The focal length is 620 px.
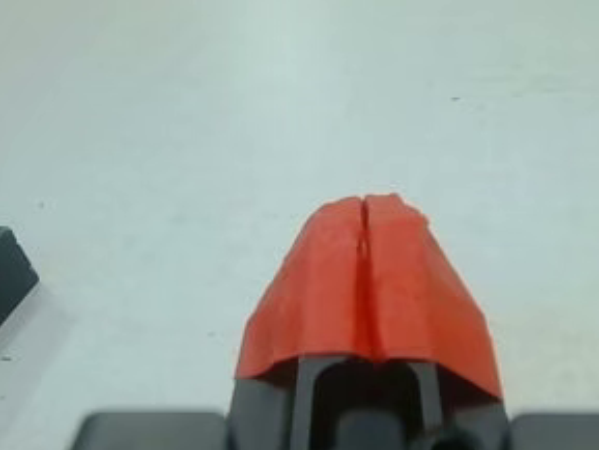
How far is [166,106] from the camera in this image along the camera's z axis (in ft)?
0.985

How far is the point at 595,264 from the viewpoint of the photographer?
16.1cm

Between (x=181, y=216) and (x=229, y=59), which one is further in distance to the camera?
(x=229, y=59)

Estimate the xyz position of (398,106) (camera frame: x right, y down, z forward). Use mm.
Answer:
(42, -49, 259)

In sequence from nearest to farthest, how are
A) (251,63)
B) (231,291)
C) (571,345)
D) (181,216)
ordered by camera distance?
(571,345) → (231,291) → (181,216) → (251,63)

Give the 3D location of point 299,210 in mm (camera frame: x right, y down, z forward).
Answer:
(0, -5, 210)

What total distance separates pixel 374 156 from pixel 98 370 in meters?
0.121

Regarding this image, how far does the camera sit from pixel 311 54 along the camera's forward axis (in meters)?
0.324

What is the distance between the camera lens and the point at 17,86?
356 millimetres

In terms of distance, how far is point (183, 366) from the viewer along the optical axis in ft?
0.527

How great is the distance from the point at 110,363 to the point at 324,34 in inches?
9.26

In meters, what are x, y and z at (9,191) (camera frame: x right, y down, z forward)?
(-0.114, -0.012, 0.258)

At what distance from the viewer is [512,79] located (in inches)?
10.29

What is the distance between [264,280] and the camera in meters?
0.183

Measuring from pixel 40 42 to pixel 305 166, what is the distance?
0.864ft

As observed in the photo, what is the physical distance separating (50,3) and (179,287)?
1.246 feet

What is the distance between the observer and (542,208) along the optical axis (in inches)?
7.31

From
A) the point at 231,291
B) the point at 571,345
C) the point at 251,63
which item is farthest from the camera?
the point at 251,63

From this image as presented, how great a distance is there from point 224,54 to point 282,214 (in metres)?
0.164

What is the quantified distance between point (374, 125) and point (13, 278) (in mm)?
140

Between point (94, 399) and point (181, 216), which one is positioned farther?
point (181, 216)

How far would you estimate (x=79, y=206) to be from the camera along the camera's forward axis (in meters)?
0.240

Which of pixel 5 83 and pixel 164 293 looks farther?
pixel 5 83
